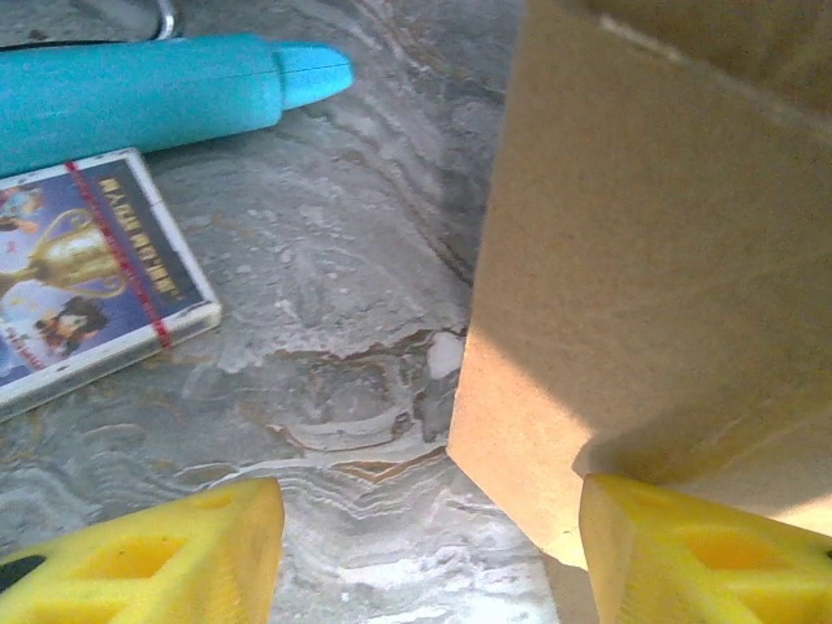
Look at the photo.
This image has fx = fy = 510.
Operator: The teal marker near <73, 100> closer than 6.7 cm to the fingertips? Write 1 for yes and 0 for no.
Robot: 0
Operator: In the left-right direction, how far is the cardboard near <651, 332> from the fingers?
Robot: right: 2.9 cm
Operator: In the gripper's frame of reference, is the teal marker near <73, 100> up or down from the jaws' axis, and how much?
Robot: up: 6.4 cm
